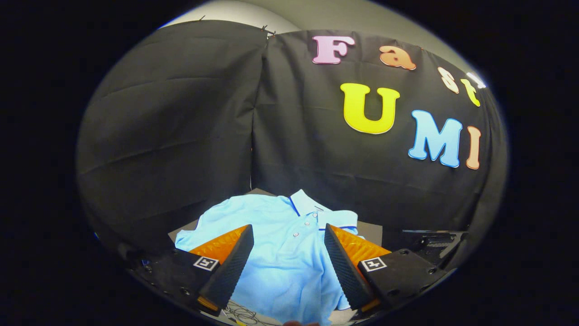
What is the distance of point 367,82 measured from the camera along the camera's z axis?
0.592m

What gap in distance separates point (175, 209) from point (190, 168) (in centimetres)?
28.2

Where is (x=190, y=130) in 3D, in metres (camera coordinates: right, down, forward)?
(-0.493, -0.188, 0.549)

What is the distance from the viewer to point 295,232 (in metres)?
0.230

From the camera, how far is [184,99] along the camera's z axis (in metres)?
0.463

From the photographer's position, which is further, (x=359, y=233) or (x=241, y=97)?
(x=241, y=97)

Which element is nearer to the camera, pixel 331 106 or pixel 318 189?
pixel 331 106

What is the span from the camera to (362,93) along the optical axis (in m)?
0.622

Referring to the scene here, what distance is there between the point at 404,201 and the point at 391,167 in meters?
0.242

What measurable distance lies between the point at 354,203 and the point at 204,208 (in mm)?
871

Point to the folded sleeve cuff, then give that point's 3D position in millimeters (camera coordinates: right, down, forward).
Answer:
(339, 220), at (90, 127, 259)

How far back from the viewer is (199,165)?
0.631m

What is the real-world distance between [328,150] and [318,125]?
16.1cm

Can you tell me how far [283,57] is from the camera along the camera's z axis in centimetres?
67.3

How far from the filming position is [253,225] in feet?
0.765

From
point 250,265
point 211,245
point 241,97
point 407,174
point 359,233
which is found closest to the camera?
point 211,245

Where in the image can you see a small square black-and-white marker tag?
[205, 263]

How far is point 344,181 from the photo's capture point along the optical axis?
0.760 metres

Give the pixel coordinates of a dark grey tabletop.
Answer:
(177, 233)

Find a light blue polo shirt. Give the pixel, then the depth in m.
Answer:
(280, 253), 0.178 m

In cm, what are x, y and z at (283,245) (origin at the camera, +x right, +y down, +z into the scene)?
(-1.6, 14.5, 19.5)
